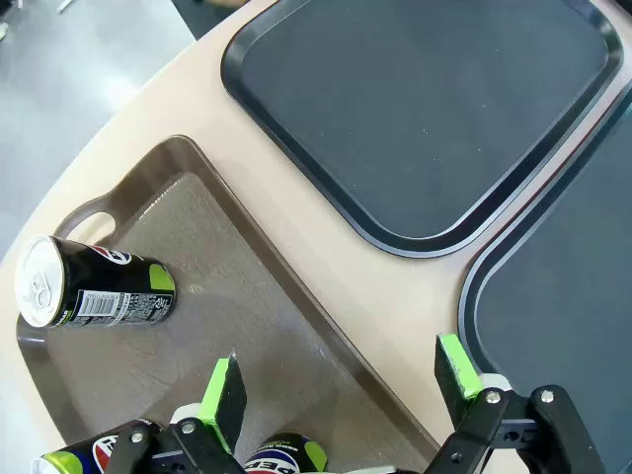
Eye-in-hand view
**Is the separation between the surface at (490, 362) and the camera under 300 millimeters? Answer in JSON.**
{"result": true}

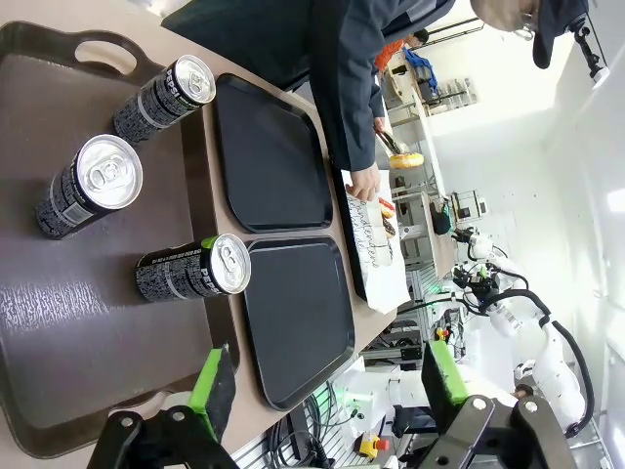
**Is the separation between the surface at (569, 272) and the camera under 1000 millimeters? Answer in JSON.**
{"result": false}

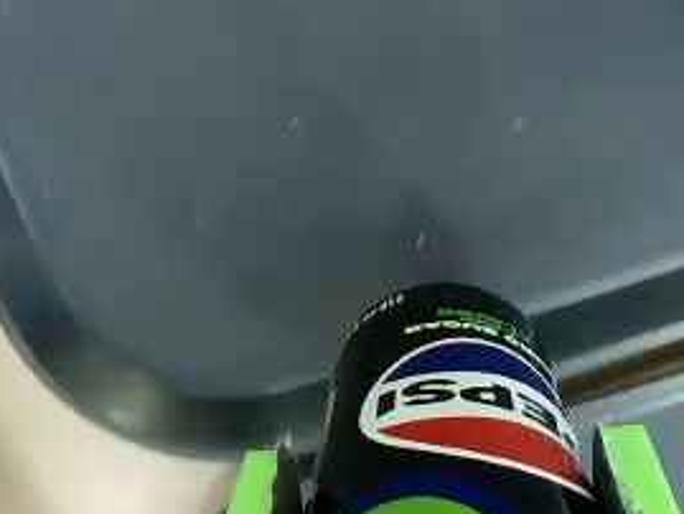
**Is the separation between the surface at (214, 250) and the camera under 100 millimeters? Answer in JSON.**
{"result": false}

